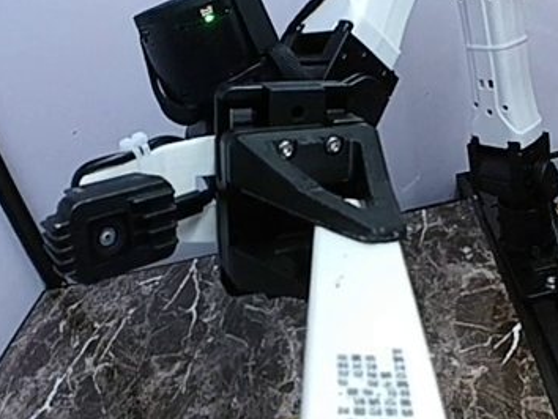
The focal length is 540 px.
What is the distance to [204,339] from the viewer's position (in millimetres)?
630

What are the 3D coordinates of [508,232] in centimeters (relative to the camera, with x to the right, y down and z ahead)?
(25.3, 2.5, 56.0)

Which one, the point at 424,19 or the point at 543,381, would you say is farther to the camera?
the point at 424,19

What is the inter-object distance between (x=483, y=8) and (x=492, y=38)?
29 mm

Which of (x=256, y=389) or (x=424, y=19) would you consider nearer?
(x=256, y=389)

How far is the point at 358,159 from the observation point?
0.708 ft

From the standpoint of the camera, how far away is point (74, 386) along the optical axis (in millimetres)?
620

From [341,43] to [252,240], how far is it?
6.17 inches

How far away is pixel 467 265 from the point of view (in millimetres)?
597

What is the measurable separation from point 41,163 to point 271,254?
0.755 metres

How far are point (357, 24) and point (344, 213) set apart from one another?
0.200 m

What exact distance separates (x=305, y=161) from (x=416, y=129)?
1.951 ft

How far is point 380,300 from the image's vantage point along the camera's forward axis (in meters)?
0.135

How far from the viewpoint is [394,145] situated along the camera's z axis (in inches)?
30.93

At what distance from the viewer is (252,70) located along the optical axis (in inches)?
11.51

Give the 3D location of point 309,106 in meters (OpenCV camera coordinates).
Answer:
(0.013, -0.045, 0.232)

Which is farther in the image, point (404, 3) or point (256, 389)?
point (256, 389)

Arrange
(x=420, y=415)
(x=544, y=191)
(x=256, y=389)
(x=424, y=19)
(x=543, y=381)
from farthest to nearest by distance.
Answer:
(x=424, y=19) > (x=256, y=389) > (x=544, y=191) > (x=543, y=381) > (x=420, y=415)

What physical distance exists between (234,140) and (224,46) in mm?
92

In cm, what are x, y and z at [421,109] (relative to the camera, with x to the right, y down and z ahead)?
(20.5, -14.5, 75.4)

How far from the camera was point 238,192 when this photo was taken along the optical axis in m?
0.226

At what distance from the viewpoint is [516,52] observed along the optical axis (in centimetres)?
45.2

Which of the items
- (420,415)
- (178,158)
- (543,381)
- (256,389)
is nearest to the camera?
(420,415)
